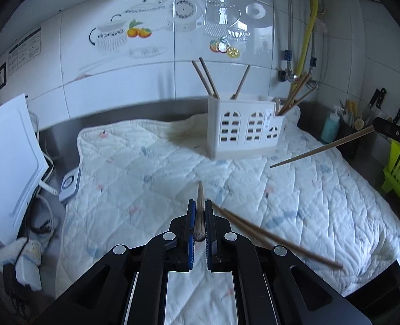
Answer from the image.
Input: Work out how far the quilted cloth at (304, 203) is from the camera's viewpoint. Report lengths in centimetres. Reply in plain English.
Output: I'd estimate 25.8 centimetres.
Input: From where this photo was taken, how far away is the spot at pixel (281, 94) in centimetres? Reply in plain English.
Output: It's roughly 52.1 centimetres from the lens.
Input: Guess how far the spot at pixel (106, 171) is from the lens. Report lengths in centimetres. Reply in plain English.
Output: Around 33.2 centimetres.
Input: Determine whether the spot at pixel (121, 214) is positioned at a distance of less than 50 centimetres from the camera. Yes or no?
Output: yes
